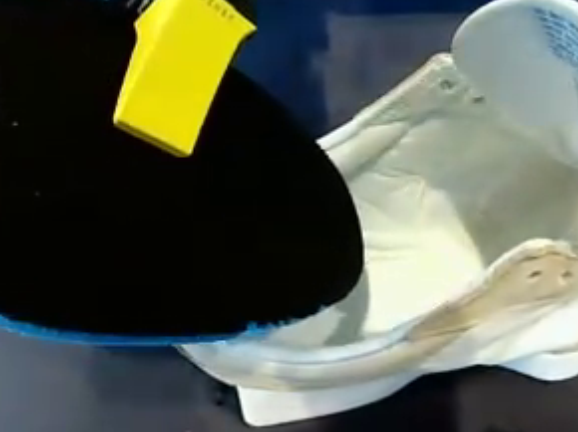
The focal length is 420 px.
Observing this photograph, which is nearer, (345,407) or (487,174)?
(487,174)

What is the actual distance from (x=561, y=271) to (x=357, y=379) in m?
0.072

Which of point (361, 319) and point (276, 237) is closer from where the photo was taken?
point (276, 237)

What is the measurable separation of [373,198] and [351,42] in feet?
0.657

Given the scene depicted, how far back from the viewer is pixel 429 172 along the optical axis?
167mm

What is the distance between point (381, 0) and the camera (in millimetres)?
356

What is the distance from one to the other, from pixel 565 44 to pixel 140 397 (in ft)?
0.802

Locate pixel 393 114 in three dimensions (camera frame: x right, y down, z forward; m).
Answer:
(0.035, -0.037, 0.145)

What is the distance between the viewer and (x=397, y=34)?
0.323 m

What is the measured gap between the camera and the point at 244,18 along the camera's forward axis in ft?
0.326

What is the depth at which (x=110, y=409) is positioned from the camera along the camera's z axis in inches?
8.38

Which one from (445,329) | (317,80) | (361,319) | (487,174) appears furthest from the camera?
(317,80)

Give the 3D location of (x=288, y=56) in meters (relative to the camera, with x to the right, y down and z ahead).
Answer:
(-0.007, -0.129, 0.329)

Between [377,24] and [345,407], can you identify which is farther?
[377,24]

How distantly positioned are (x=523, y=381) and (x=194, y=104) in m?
0.189

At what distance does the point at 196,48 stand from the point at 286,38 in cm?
27.7

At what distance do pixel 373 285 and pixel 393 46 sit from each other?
21.6 cm

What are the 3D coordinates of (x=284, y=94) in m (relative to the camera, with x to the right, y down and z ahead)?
(-0.007, -0.090, 0.305)

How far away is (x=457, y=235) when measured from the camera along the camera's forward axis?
7.16 inches

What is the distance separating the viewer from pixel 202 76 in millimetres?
94

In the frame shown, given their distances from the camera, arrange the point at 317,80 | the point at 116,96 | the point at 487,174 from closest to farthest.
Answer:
the point at 116,96 → the point at 487,174 → the point at 317,80

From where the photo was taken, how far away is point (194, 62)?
0.301 feet

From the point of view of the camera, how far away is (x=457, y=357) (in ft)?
0.418
